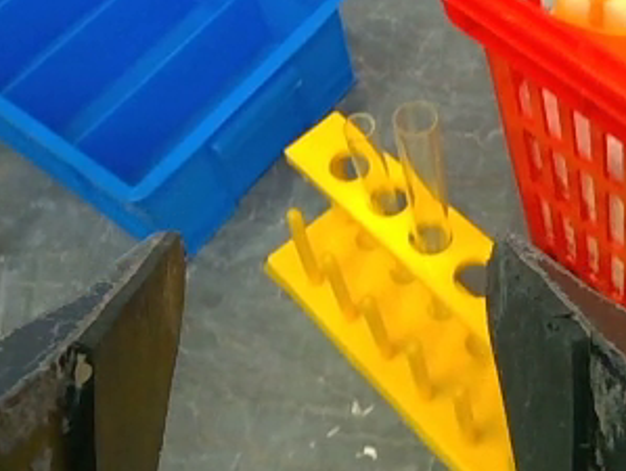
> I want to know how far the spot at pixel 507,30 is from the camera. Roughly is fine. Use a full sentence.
From where the picture was taken, the spot at pixel 507,30 is about 27 cm away.
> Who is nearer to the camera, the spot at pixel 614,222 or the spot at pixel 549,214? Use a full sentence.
When the spot at pixel 614,222 and the spot at pixel 549,214 are compared by distance to the camera, the closer is the spot at pixel 614,222.
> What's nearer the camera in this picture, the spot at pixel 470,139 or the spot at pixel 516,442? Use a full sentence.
When the spot at pixel 470,139 and the spot at pixel 516,442 are compared by distance to the camera, the closer is the spot at pixel 516,442.
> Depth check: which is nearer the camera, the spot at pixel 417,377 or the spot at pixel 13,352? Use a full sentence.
Comparing the spot at pixel 417,377 with the spot at pixel 13,352, the nearer to the camera is the spot at pixel 13,352.
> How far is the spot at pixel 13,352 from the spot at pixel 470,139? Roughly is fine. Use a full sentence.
The spot at pixel 13,352 and the spot at pixel 470,139 are 48 cm apart.
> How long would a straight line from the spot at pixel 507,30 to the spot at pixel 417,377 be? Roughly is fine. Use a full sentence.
The spot at pixel 507,30 and the spot at pixel 417,377 are 20 cm apart.
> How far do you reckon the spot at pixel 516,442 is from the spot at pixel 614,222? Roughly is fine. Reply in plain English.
Straight-line distance, the spot at pixel 516,442 to the spot at pixel 614,222: 23 cm.
